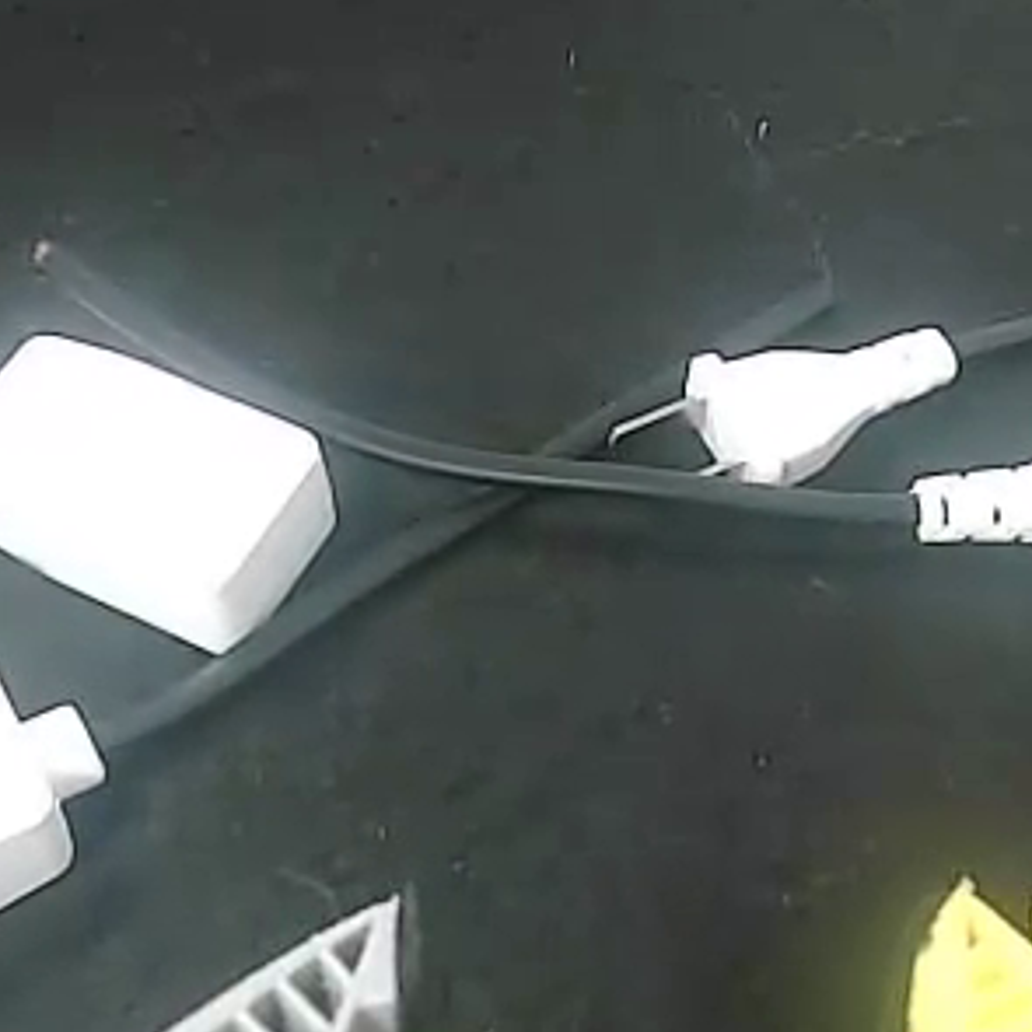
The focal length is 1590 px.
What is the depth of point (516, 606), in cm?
22.4
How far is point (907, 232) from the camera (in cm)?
25.8
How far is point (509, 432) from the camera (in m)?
0.24
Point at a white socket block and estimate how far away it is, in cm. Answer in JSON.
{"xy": [176, 505], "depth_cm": 21.1}
